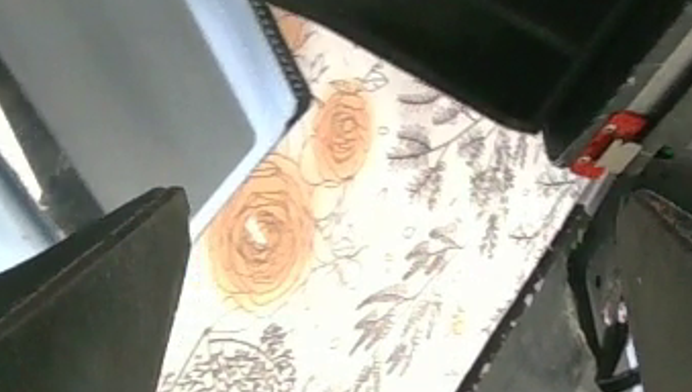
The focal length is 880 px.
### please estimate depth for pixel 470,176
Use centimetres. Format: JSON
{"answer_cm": 32.1}

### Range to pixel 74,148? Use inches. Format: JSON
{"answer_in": 7.1}

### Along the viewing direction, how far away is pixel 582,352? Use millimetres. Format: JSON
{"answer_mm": 410}

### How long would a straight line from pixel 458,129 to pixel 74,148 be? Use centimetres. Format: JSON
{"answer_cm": 16.3}

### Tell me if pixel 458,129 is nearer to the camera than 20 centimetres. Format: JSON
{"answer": false}

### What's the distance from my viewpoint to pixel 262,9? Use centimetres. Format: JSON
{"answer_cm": 21.9}

